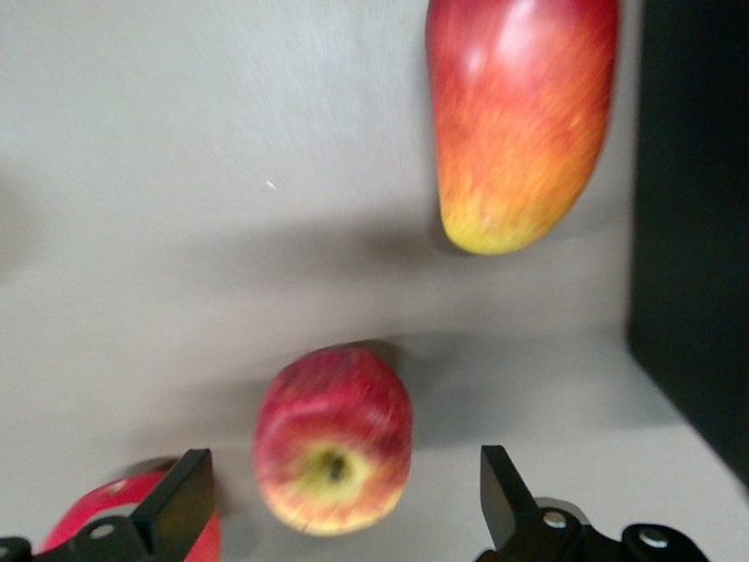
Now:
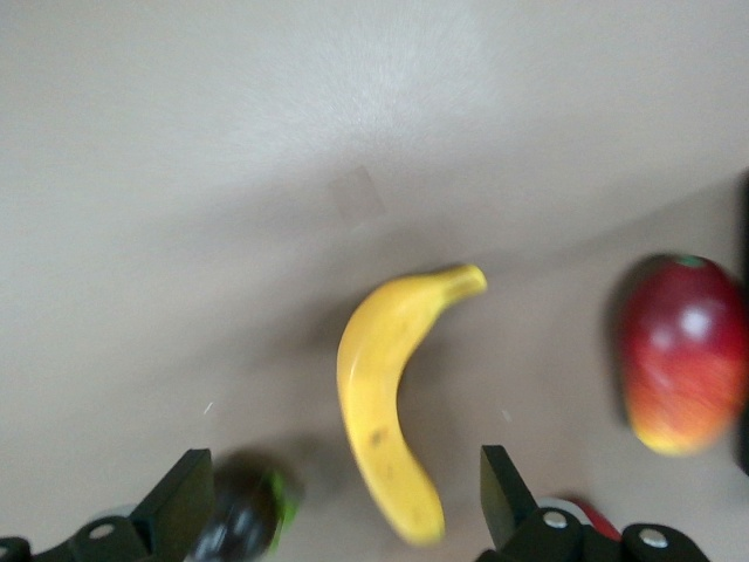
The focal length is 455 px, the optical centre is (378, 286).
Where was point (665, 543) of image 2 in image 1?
on the gripper
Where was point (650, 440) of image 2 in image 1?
[456, 224]
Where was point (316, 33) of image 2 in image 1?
out of view
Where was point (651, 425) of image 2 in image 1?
[456, 188]
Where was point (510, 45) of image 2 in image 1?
out of view
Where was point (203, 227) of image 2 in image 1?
out of view
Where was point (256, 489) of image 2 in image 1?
out of view
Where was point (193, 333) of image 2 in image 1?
out of view
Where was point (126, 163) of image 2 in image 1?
out of view
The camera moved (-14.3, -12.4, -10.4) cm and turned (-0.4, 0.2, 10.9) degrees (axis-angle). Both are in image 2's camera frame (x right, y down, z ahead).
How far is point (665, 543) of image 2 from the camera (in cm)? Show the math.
Same point in image 1: it moves with the camera, so can't triangulate
Depth by eye ~ 9.2 cm
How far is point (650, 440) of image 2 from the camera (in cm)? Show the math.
Same point in image 1: (456, 224)
Lens distortion: small
Corrected for the turn = (456, 224) rotated by (0.4, -0.2, -10.9) degrees = (441, 207)
Parallax in y = 207 - 440 = -233 px
Pixels from centre = 207 - 286 = -79 px
Depth = (focal length * move down - pixels from centre * move ahead) / parallax = (455 * (-12.4) - (-79) * (-10.4)) / (-233) = (-5642 - 821.6) / (-233) = -6463.6 / (-233) = 27.7 cm
